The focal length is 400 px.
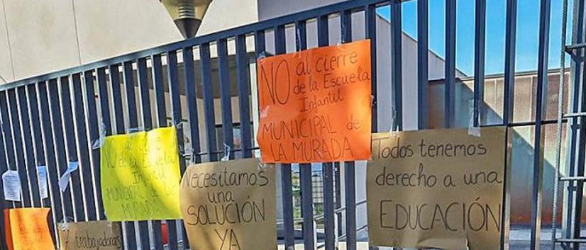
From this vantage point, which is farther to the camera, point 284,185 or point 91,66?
point 91,66

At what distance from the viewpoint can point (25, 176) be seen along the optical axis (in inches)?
102

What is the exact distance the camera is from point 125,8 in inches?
263

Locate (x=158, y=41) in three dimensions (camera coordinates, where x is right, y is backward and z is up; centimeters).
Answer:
(-213, -656, 133)

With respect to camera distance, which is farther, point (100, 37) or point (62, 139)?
point (100, 37)

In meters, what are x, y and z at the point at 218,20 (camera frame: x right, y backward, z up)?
(-1.10, -6.17, 1.58)

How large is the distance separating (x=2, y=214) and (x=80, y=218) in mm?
743

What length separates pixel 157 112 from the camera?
2.09m

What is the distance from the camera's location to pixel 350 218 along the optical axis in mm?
1664

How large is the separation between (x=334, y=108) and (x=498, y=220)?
69 centimetres

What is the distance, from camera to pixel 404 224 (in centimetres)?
144

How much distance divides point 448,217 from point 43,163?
7.85 feet

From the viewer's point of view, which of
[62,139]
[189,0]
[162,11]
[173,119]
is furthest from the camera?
[162,11]

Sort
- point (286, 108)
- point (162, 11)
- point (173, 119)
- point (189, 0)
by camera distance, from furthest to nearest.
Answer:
1. point (162, 11)
2. point (189, 0)
3. point (173, 119)
4. point (286, 108)

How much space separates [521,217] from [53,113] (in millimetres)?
5500

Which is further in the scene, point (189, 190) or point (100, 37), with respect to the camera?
point (100, 37)

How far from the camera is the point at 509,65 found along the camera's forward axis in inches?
52.5

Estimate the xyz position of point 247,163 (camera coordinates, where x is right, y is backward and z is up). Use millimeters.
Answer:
(-198, -1807, -173)

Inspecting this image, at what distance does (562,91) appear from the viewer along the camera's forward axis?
122cm

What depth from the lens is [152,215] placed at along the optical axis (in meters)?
2.10

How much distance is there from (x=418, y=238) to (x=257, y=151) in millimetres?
816

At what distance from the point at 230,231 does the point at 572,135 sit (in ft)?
4.57

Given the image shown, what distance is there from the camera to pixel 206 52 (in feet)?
6.48
